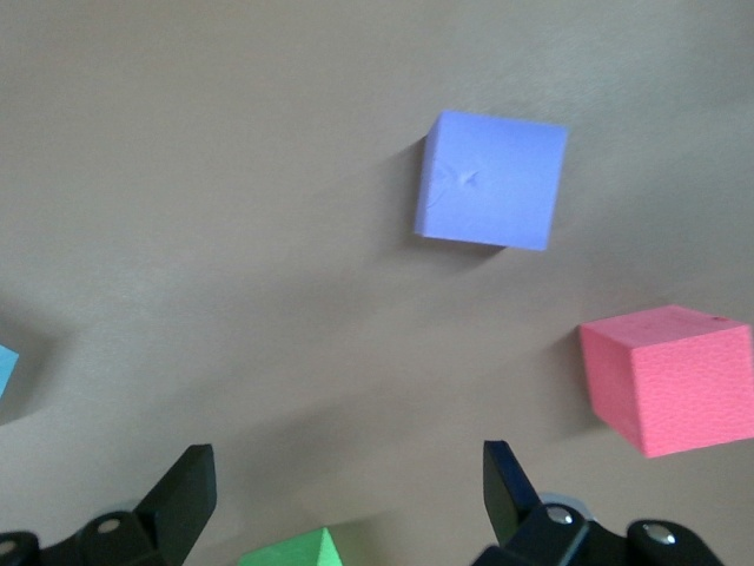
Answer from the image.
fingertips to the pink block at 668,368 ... 16 centimeters to the right, 1 centimeter up, 7 centimeters forward
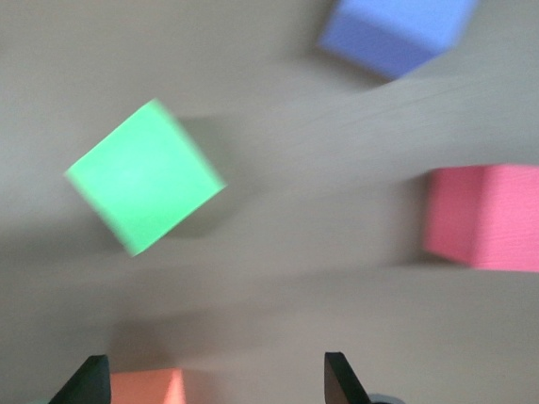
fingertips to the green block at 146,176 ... 4 centimeters to the left, 8 centimeters up, 5 centimeters forward
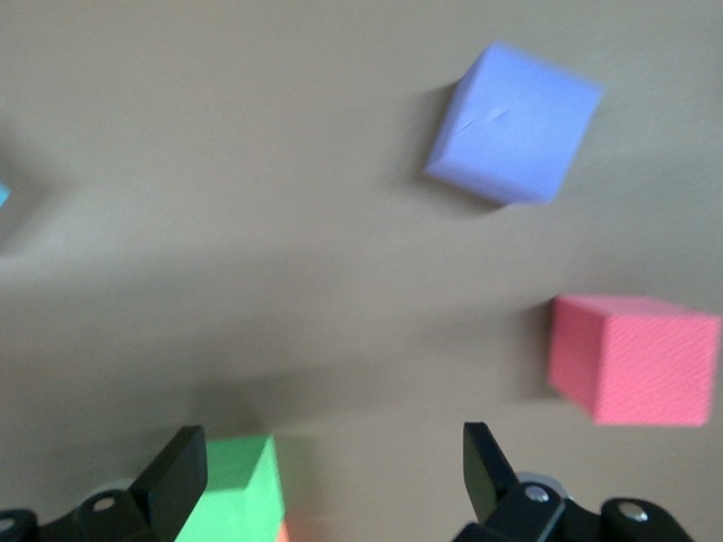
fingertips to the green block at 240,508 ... 6 centimeters to the left, 8 centimeters down, 6 centimeters forward
